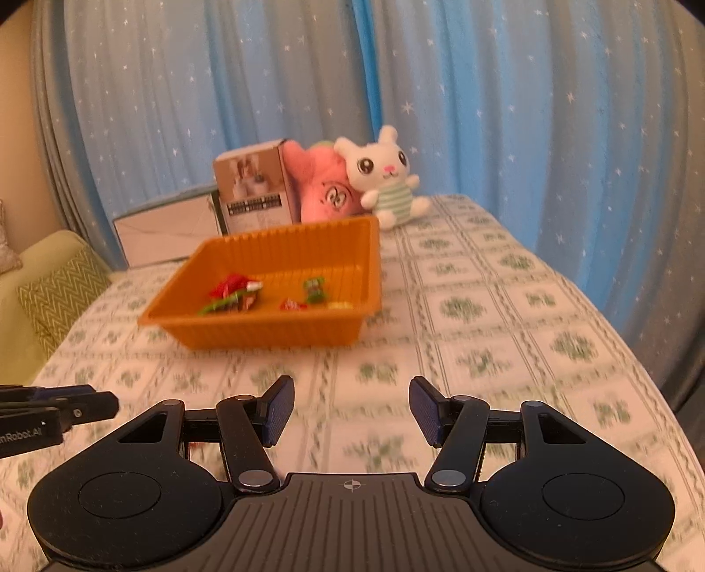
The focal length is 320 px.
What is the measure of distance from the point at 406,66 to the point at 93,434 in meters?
0.851

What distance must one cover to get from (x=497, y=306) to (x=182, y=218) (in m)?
0.584

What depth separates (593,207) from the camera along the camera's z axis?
2.096 feet

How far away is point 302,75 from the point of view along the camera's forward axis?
0.680 metres

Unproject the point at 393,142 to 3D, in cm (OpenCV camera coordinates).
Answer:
(7.9, -30.1, 55.9)

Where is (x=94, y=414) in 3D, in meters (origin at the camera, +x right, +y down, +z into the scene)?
(-0.163, 0.070, 0.154)

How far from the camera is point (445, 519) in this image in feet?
0.150

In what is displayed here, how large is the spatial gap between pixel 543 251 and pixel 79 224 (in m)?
1.872

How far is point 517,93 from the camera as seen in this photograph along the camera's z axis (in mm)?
592

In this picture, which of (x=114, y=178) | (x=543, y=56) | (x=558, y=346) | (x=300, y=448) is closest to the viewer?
(x=300, y=448)

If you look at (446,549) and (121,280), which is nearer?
(446,549)

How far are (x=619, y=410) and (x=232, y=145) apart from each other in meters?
1.063

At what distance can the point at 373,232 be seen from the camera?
40.7 centimetres

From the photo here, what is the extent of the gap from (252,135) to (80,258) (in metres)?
0.916

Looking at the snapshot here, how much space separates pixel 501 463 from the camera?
194 mm

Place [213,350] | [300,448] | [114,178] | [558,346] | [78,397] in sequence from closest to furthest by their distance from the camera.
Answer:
[78,397], [300,448], [558,346], [213,350], [114,178]

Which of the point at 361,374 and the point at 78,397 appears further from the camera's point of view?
the point at 361,374

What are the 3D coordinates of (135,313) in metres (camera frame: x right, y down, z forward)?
(-0.359, 0.015, 0.465)

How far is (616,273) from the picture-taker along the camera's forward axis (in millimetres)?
776

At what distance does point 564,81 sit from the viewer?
1.688 ft

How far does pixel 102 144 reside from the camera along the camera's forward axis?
93.9 centimetres

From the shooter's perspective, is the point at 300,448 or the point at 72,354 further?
the point at 72,354

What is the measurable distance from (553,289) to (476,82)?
56.7 centimetres
